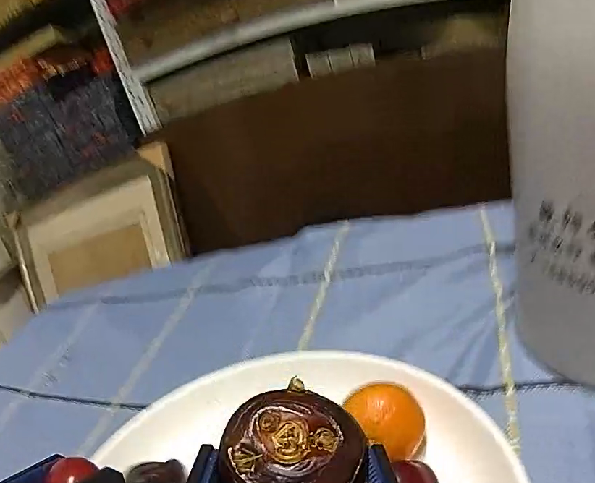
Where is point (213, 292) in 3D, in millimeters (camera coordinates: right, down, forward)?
(-89, 53, 468)

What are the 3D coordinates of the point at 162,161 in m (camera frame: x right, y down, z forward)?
(-0.335, -0.213, 1.085)

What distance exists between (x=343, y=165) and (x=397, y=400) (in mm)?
866

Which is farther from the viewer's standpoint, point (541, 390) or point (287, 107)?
point (287, 107)

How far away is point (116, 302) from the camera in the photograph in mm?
529

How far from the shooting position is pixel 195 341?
39.6cm

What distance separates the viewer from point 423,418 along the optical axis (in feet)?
0.672

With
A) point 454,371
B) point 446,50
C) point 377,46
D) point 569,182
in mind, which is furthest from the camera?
point 377,46

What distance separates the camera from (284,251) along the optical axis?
499 mm

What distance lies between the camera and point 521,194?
0.239m

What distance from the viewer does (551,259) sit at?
0.221m

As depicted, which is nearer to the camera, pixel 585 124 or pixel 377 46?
pixel 585 124

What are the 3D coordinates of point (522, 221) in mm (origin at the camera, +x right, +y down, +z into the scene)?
(134, -18, 244)

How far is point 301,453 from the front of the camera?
9.9 cm

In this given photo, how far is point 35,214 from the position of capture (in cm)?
123.5

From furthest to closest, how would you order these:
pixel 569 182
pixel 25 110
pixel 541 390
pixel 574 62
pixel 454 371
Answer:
1. pixel 25 110
2. pixel 454 371
3. pixel 541 390
4. pixel 569 182
5. pixel 574 62

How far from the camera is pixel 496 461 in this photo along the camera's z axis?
0.173 metres

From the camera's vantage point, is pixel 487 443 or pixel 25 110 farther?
pixel 25 110

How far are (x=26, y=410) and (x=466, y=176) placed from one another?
0.949 m

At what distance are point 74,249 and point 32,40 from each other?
2.439 ft

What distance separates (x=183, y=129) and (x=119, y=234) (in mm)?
338

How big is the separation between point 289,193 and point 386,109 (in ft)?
1.011

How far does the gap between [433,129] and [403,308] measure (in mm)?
711
